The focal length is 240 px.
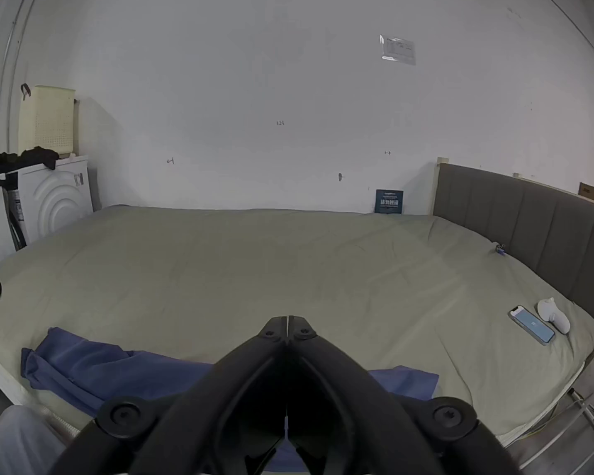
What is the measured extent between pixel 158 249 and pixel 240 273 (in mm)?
323

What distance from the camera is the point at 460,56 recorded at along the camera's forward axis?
0.97m

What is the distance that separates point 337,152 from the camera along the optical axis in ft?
3.96

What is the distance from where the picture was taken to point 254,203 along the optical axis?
1295 millimetres

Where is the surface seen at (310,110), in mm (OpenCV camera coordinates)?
(78, -665, 1122)

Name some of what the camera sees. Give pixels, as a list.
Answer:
- grey headboard (536, 228)
- phone (531, 324)

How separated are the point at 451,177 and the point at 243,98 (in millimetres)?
1176

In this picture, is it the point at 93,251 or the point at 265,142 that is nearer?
the point at 93,251

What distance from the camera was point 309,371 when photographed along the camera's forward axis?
0.07m

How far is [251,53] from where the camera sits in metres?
0.99

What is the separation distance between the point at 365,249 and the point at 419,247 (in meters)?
0.21

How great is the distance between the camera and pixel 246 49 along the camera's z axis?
3.213 feet

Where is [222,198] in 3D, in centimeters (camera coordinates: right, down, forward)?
(-42.2, -21.9, 127.8)

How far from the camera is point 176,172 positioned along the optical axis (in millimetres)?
1214

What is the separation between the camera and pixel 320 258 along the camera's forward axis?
0.71 meters

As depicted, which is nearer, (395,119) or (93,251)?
(93,251)

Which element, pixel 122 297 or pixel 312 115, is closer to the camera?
pixel 122 297

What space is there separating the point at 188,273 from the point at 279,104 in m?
0.97
